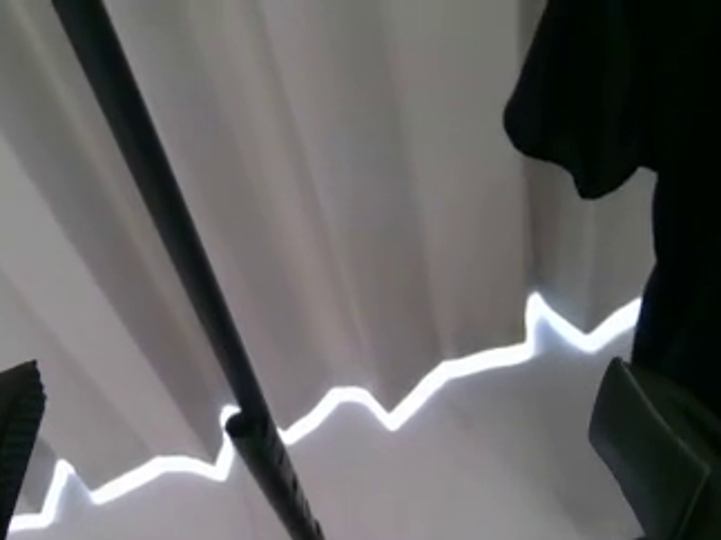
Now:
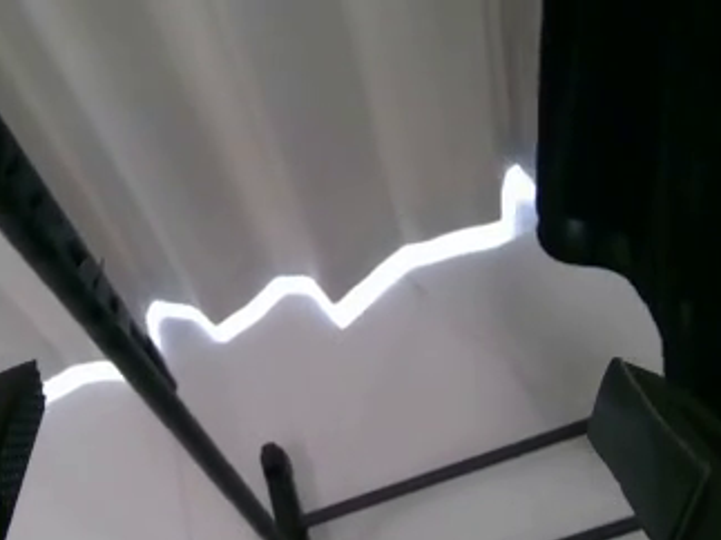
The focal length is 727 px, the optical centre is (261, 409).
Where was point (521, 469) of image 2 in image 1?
out of view
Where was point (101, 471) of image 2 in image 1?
out of view
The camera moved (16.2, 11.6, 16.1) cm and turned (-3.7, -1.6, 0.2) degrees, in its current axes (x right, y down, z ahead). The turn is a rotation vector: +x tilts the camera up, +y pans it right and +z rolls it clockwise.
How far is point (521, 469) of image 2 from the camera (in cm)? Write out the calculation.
Match in image 1: out of view, so can't triangulate
Depth by eye ≈ 92.5 cm
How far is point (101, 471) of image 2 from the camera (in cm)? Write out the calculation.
Match in image 1: out of view, so can't triangulate
Depth by eye ≈ 109.4 cm
